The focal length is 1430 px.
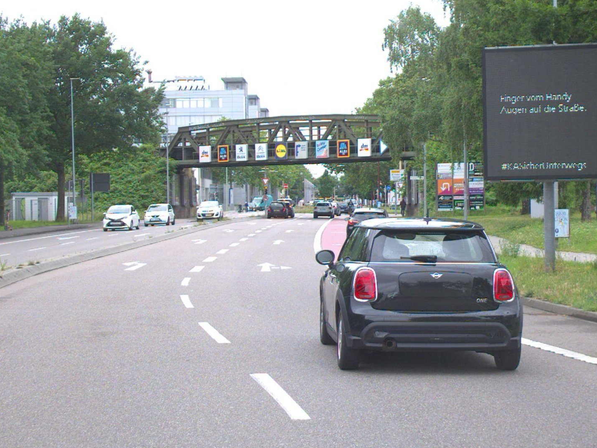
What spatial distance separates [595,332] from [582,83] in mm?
11488

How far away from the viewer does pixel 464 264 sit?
12.5 m

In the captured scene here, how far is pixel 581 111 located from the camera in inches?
1128

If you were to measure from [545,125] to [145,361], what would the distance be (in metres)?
16.3

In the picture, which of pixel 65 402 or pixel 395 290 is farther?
pixel 395 290

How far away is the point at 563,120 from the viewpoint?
1132 inches

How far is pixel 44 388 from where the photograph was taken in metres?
12.1

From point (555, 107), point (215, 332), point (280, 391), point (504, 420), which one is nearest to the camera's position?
point (504, 420)

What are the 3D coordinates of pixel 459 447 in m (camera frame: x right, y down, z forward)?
(1.02, 1.41, 9.05)

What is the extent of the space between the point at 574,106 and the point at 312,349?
48.3 ft

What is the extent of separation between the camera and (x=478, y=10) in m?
64.6

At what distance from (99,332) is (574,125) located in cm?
1399

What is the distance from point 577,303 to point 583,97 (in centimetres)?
815

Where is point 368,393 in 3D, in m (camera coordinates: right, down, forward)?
(0.58, 1.39, 11.80)

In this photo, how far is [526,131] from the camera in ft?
95.1

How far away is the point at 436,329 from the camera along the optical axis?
12.2 m

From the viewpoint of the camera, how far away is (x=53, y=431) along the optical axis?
9.79 metres

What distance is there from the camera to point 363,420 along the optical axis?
1026 cm

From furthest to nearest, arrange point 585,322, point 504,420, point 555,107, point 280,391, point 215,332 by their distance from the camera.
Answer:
point 555,107, point 585,322, point 215,332, point 280,391, point 504,420

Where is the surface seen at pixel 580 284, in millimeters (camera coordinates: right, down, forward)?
(4921, 1054, 24956)

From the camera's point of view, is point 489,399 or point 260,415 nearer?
point 260,415

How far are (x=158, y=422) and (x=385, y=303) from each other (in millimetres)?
2901

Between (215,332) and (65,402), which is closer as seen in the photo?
(65,402)
